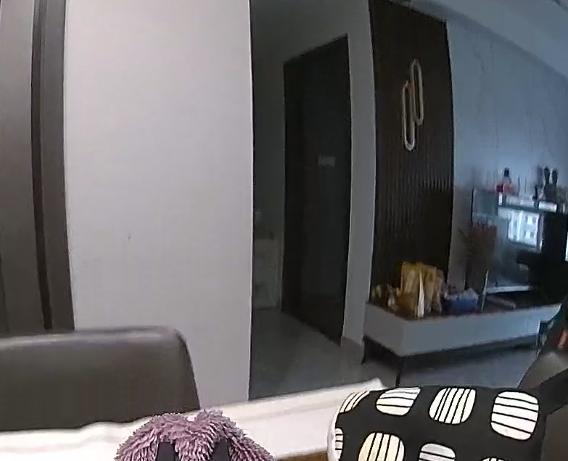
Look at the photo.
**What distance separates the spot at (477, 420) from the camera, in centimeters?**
13

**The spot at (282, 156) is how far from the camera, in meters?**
3.73

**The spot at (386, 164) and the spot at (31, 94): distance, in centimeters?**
196

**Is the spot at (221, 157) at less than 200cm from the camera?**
Yes.

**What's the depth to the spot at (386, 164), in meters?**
2.60

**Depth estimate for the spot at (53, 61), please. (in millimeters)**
1142

